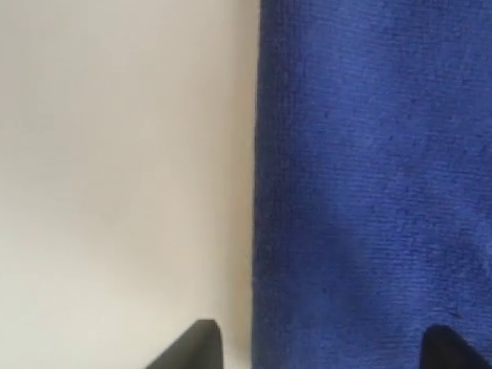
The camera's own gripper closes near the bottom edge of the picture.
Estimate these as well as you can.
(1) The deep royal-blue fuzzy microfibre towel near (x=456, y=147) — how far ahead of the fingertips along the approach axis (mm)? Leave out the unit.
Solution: 25
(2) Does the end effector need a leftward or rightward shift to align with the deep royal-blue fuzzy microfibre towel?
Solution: right
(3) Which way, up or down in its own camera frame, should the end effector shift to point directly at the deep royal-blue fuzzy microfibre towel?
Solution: up
